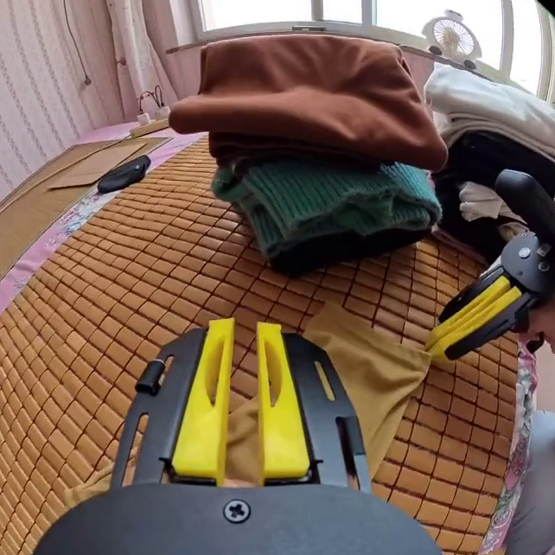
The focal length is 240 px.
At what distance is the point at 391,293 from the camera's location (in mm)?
347

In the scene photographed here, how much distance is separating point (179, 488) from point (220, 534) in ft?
0.049

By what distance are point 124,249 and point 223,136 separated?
29.9 cm

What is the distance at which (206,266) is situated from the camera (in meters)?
0.387

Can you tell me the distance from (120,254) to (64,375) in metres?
0.251

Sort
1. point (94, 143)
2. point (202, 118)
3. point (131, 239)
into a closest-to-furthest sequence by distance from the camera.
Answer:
point (202, 118)
point (131, 239)
point (94, 143)

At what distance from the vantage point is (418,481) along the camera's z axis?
183mm

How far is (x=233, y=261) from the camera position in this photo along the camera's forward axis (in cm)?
39.2

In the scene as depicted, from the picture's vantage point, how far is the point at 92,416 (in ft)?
0.730

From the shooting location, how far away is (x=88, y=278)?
1.224ft

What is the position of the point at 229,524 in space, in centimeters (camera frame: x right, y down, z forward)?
(-0.9, 5.2, 3.3)

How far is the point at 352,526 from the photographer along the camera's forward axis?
3.5 cm

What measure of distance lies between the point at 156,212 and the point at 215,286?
27.6 cm

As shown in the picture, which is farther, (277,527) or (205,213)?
(205,213)

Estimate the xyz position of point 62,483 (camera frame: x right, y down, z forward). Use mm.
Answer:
(-278, 258, 153)

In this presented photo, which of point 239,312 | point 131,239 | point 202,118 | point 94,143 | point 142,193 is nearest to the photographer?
point 202,118

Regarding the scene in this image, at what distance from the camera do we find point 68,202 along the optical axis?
0.599m

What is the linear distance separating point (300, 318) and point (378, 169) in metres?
0.222

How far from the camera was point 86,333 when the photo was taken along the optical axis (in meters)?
0.299

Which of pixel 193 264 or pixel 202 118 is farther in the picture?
pixel 193 264

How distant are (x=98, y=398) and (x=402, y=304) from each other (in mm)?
453

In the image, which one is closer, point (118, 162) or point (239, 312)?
point (239, 312)

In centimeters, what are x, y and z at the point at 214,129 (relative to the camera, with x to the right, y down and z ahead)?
(-6.9, -18.1, 26.1)
